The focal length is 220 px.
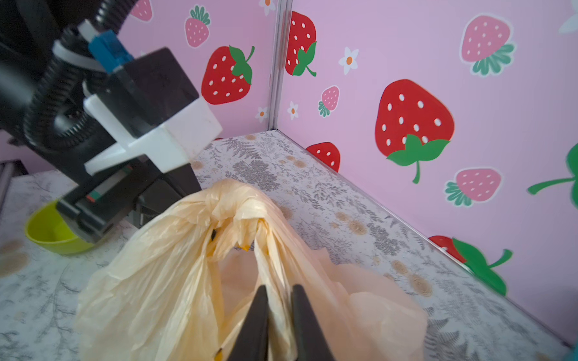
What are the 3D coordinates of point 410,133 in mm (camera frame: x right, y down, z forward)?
(283, -104, 516)

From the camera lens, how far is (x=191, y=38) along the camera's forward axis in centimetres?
58.7

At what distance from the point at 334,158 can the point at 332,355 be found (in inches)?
26.31

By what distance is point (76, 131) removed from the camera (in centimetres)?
12.9

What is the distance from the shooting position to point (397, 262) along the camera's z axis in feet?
1.458

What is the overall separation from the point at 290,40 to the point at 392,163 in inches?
20.21

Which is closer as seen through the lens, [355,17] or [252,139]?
[355,17]

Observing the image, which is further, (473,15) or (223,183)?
(473,15)

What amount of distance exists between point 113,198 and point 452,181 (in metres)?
0.570

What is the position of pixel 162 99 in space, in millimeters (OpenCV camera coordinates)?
(-58, -34, 95)

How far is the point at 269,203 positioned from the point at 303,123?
0.696 m

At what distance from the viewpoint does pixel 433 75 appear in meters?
0.455

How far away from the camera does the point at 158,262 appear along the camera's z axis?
0.126 metres

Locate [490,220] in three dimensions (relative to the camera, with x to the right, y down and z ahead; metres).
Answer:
(0.391, 0.073, 0.438)

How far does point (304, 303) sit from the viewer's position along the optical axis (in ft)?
0.266

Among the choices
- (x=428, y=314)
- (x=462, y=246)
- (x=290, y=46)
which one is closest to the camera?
(x=428, y=314)

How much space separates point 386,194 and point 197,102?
57.9 centimetres

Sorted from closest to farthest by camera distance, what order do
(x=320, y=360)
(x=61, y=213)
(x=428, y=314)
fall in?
(x=320, y=360)
(x=61, y=213)
(x=428, y=314)

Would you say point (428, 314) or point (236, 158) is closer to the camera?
point (428, 314)

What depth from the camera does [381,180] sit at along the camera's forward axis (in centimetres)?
59.7

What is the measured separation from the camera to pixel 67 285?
1.020 ft

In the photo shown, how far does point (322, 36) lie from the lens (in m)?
0.633

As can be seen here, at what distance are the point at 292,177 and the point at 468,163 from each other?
15.40 inches
